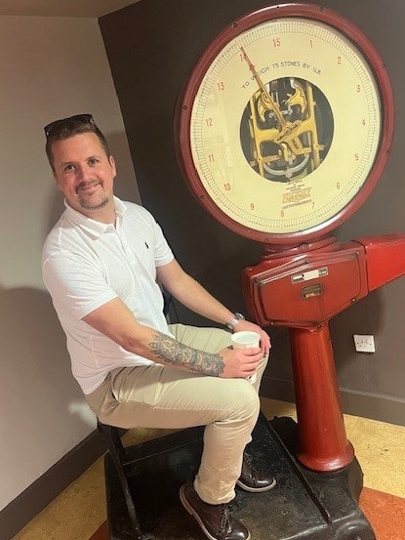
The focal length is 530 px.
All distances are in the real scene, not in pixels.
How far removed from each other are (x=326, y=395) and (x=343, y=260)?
444mm

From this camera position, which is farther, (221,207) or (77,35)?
(77,35)

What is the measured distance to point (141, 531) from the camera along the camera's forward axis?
1516 millimetres

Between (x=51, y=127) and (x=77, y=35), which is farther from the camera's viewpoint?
(x=77, y=35)

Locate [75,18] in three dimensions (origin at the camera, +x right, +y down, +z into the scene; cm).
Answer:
(-48, -94, 200)

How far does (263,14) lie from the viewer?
4.02 feet

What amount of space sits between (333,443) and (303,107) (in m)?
0.99

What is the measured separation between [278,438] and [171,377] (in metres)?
0.58

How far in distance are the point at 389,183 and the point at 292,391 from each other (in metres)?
0.94

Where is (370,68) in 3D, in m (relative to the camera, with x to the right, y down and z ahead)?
(0.41, -0.49, 1.29)

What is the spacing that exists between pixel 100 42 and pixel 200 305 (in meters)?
1.15

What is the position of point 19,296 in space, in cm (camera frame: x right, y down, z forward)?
(-64, 9, 185)

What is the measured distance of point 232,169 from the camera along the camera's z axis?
1326 millimetres

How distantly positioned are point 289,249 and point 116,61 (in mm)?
1176

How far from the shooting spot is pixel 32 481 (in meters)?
1.89

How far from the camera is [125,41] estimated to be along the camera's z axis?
6.70ft

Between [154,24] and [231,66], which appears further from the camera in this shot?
[154,24]

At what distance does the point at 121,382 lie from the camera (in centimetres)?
144

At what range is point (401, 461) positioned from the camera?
178cm

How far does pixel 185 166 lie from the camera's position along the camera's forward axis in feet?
4.25

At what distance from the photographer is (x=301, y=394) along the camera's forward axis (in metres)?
1.61
